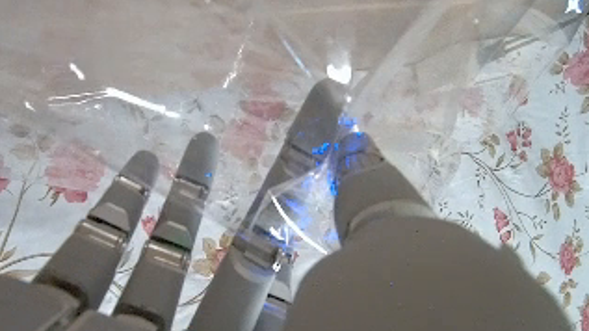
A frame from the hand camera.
Next: the point at (305, 21) or the point at (554, 224), which is closer to the camera?
Answer:
the point at (305, 21)
Next: the point at (32, 190) or the point at (342, 289), which is closer to the camera?
Answer:
the point at (342, 289)
For this image, determine the depth of the point at (498, 84). In cm, please.
Answer:
72.2 centimeters
What's the depth of the point at (467, 186) in this frame in cm?
Answer:
66.5 centimeters
How far away from the viewer does the point at (532, 119) sit in cm?
Answer:
73.8 centimeters
Straight-line distance, the point at (554, 224) to the point at (342, 289) in cm?
Answer:
78.7 centimeters
